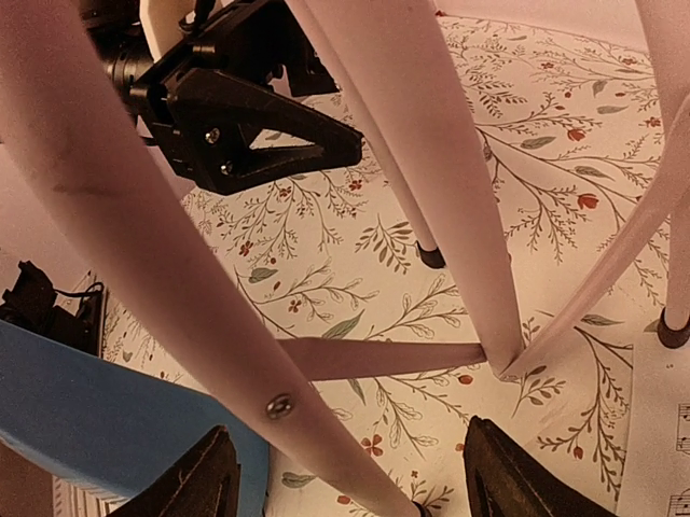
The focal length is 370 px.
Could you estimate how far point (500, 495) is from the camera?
0.07m

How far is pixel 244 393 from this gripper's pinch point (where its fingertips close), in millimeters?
55

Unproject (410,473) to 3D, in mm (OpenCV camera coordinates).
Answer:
(34, 116, 171)

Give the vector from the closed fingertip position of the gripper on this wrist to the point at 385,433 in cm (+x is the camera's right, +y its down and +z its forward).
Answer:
(2.1, 4.8, 9.8)

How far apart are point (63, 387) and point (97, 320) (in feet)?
1.24

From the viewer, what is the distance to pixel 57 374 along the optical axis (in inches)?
5.23

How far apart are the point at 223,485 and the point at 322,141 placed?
0.12 m

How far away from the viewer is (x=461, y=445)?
0.549 ft

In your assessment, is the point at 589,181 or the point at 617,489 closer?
the point at 617,489

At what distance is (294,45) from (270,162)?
3.01 inches

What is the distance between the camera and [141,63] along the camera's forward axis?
16.1cm

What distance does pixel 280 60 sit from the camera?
18.6 centimetres

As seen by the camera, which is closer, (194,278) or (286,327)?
(194,278)

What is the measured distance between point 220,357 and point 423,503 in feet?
0.55

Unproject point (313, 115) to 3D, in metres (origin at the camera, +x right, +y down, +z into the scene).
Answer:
(-0.013, -0.054, 0.135)

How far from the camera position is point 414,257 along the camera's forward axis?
25.7 centimetres

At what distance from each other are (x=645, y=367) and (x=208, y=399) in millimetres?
247

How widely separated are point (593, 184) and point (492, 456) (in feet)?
0.73

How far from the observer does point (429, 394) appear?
0.19 metres

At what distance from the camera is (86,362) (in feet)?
0.49

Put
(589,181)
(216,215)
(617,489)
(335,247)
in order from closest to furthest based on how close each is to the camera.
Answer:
(617,489) → (589,181) → (335,247) → (216,215)

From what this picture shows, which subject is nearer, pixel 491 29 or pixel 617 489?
pixel 617 489

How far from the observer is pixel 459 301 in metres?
0.22

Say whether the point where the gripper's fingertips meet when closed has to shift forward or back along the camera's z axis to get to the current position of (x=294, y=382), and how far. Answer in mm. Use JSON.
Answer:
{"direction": "back", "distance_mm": 36}

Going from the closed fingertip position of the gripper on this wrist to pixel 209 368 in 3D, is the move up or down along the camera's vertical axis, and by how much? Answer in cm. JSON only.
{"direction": "up", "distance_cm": 3.7}

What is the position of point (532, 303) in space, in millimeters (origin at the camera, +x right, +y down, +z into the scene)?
(108, 27, 195)

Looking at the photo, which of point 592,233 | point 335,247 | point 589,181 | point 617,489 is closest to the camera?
point 617,489
